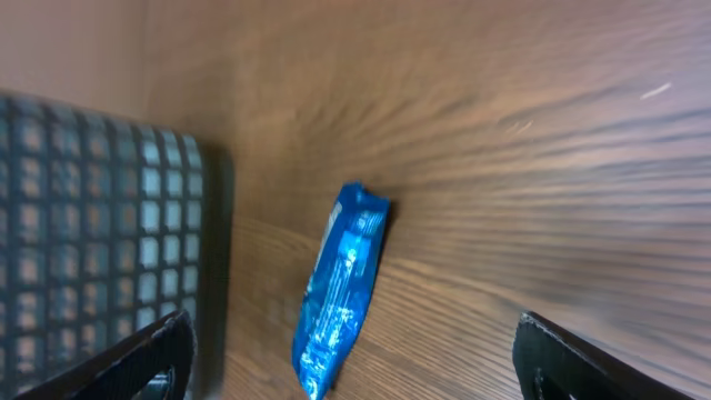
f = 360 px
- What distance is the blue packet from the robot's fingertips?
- about 0.186 m
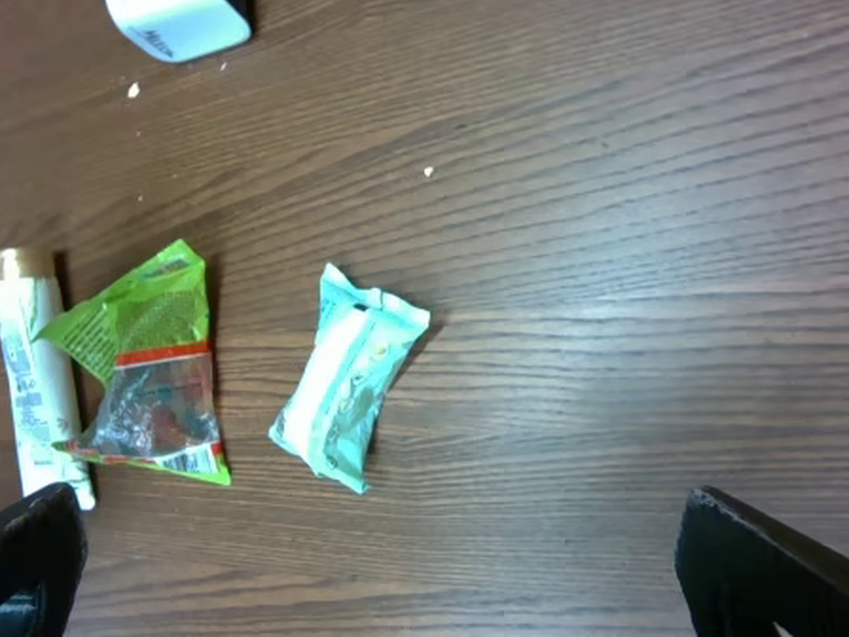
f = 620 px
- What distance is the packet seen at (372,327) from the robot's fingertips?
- about 0.263 m
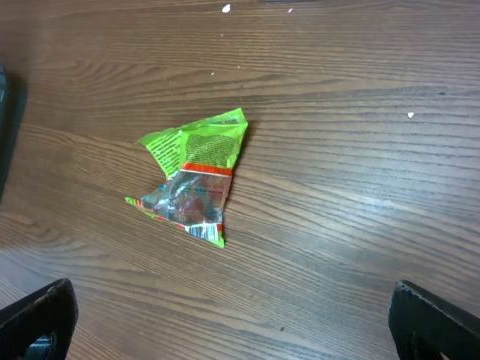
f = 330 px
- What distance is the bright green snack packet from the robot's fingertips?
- about 0.285 m
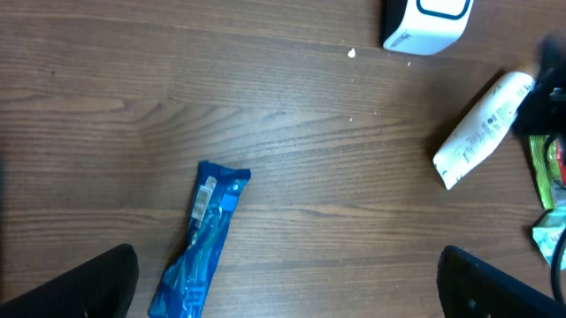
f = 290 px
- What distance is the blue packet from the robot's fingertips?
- about 0.271 m
